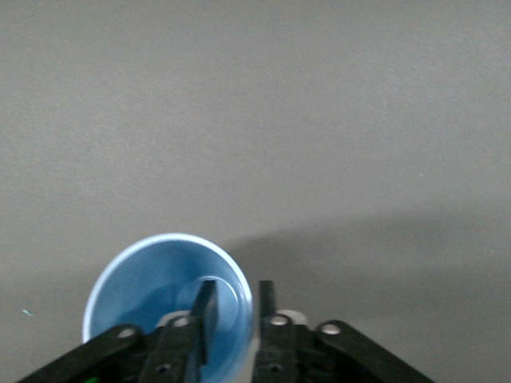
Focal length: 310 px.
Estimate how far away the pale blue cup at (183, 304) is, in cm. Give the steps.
Physical span ≈ 8.8 cm
Edges: (100, 275), (252, 328)
Span in pixels = sqrt((252 - 100)^2 + (328 - 275)^2) = 161 px
Distance from the camera = focal length * physical span / span in pixels = 310 * 8.8 / 161 = 16.9 cm
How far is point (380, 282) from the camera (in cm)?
24.3
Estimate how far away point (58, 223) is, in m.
0.245
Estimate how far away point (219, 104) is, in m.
0.239
